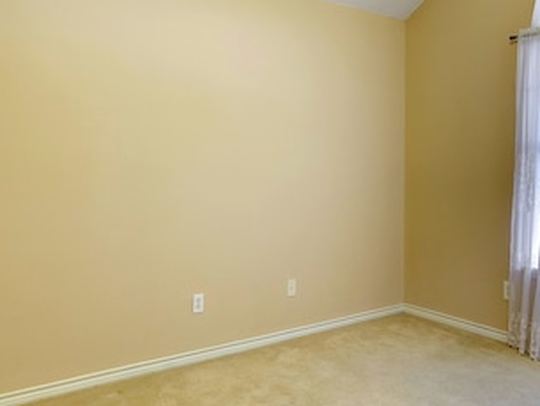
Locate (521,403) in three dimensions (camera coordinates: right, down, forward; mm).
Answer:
(1291, 1014, 2493)

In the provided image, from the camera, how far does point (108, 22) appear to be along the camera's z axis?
2.74 m

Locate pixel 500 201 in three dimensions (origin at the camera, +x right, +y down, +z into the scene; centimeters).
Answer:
(159, -2, 327)

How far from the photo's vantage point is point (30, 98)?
8.43ft

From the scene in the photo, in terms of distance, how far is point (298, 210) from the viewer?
139 inches

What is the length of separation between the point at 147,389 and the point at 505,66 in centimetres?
298

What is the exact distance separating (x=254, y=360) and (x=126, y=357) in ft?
2.47

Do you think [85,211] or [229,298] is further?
[229,298]

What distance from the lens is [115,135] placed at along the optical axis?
2804mm

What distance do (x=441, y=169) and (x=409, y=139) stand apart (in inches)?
16.7

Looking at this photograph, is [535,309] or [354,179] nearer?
[535,309]

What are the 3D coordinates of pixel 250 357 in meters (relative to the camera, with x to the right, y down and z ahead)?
(-0.11, 0.96, 3.21)

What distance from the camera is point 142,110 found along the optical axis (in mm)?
2872

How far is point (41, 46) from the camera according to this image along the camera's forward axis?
2574 millimetres

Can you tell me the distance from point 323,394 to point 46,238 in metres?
1.66

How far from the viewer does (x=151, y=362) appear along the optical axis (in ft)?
9.88

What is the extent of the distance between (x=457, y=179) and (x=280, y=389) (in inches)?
77.4

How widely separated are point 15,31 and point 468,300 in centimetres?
333

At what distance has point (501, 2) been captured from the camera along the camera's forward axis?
315 cm

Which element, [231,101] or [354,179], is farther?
[354,179]

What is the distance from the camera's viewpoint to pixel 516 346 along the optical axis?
318 cm
